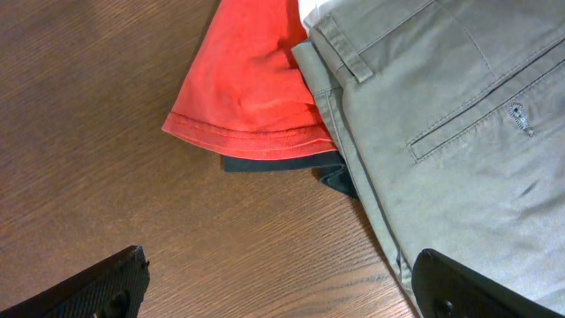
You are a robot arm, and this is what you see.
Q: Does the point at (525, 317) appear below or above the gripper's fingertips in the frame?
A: below
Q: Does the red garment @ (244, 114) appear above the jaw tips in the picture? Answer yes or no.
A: yes
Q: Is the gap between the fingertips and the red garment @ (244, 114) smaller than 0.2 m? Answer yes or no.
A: yes
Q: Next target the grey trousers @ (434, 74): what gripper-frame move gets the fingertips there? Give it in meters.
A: 0.100 m to the right, 0.044 m up, 0.120 m forward
